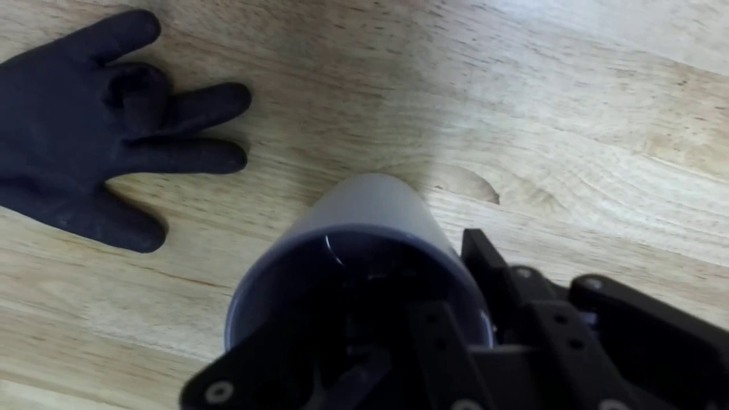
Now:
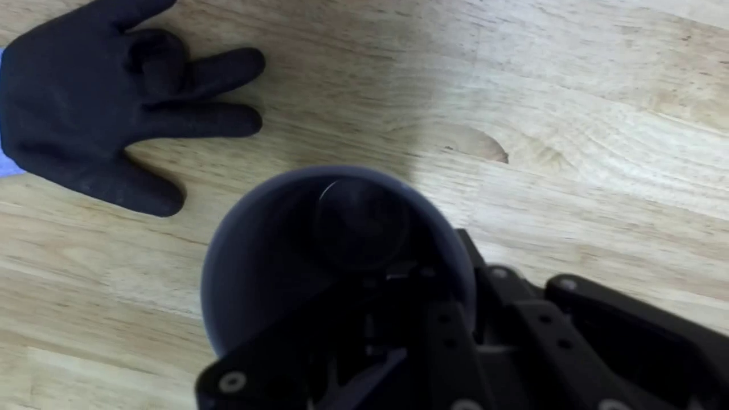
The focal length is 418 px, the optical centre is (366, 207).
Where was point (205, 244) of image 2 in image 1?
[187, 279]
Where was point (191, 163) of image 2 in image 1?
[174, 197]
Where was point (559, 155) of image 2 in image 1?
[551, 197]
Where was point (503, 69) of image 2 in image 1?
[495, 110]
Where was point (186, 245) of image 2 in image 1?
[167, 280]
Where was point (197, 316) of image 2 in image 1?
[178, 352]
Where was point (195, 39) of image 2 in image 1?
[180, 71]
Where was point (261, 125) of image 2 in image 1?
[246, 161]
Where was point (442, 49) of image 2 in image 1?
[432, 88]
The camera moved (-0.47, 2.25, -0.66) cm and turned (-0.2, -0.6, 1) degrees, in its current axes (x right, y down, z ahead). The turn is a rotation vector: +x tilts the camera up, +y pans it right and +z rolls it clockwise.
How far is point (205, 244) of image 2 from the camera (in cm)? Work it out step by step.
Match in image 1: (187, 279)
Lens distortion: small
With the camera's turn undone = (187, 279) rotated by (0.2, 0.6, -1) degrees = (194, 280)
Parallax in y = 280 - 244 = 36 px
Pixels from centre = 280 - 207 = 73 px
Depth = (focal length × move down - pixels from centre × move ahead) / parallax = (418 × 2.25 - 73 × (-0.66)) / 36 = (940.5 - (-48.18)) / 36 = 988.68 / 36 = 27.5 cm
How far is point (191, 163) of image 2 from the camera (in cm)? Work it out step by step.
Match in image 1: (174, 197)
Lens distortion: small
With the camera's turn undone = (174, 197) rotated by (0.2, 0.6, -1) degrees = (179, 199)
Parallax in y = 199 - 163 = 36 px
Pixels from centre = 199 - 207 = -8 px
Depth = (focal length × move down - pixels from centre × move ahead) / parallax = (418 × 2.25 - (-8) × (-0.66)) / 36 = (940.5 - 5.28) / 36 = 935.22 / 36 = 26.0 cm
